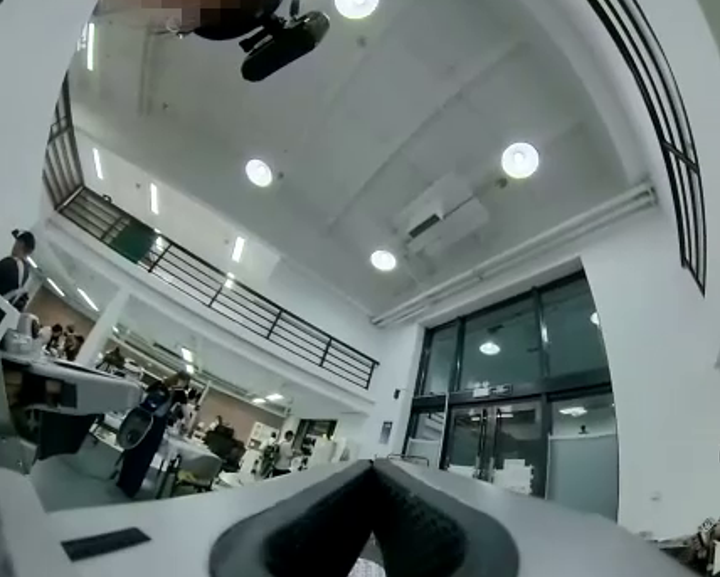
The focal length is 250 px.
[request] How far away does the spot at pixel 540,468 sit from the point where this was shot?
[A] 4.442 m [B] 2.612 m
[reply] [B]
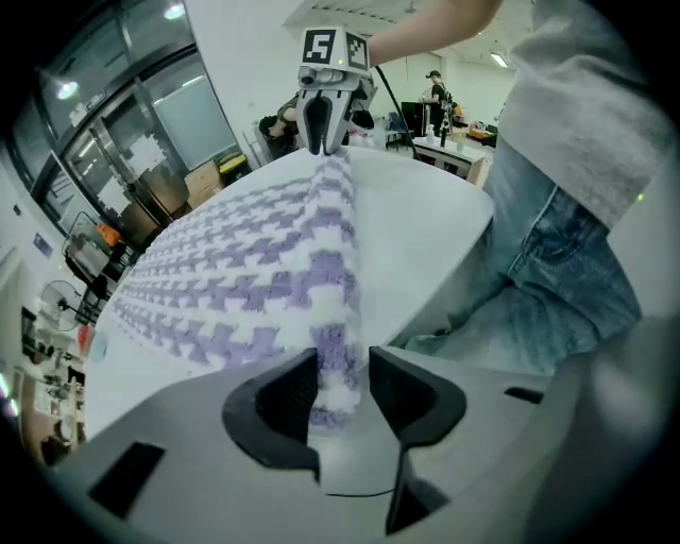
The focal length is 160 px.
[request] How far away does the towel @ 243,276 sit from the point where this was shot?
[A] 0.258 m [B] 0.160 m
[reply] [B]
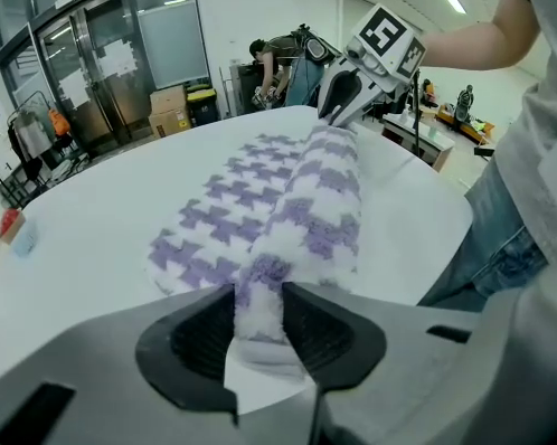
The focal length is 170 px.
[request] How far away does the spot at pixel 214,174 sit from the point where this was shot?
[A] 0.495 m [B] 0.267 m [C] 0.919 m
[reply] [B]
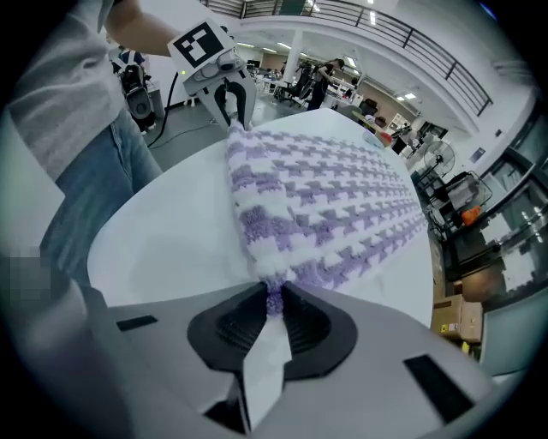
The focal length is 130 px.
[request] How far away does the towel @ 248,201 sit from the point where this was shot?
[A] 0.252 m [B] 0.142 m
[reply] [B]
